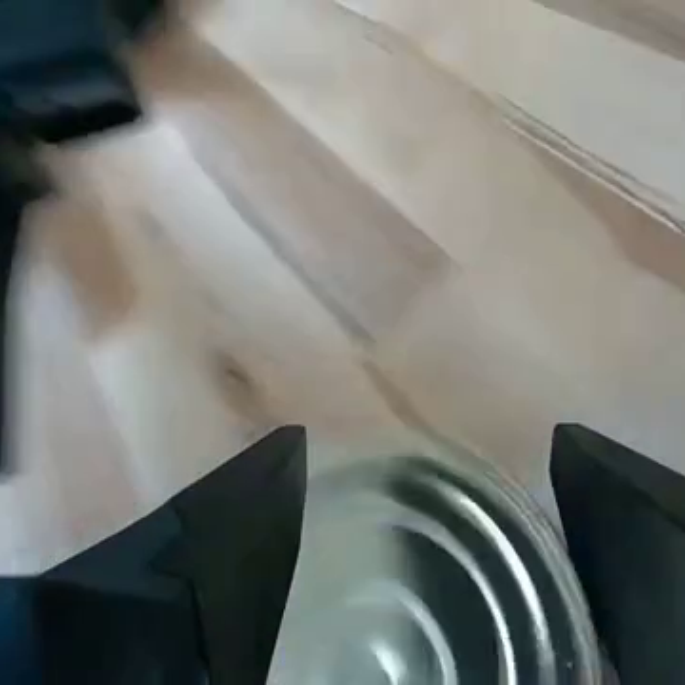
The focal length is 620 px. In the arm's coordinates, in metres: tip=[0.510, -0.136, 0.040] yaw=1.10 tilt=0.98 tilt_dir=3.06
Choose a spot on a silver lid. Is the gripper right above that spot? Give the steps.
Silver lid: at (425, 573)
Where the gripper would land: (527, 518)
Gap right in the image ≈ -0.027 m
Gap up in the image ≈ -0.010 m
Image right, in the arm's axes = (cos(yaw), sin(yaw)) = (cos(1.10), sin(1.10)) = (0.454, 0.891)
Image up, in the arm's axes = (-sin(yaw), cos(yaw)) = (-0.891, 0.454)
Move = gap right × image right + gap up × image up = -0.027 × (0.454, 0.891) + (-0.010) × (-0.891, 0.454) = (-0.003, -0.029) m
Goal = tip + move = (0.510, -0.136) + (-0.003, -0.029) = (0.507, -0.165) m
Length of the move = √((-0.003)² + (-0.029)²) = 0.029 m
Lined up (within 0.02 m)? 0.029 ≥ 0.02, so no
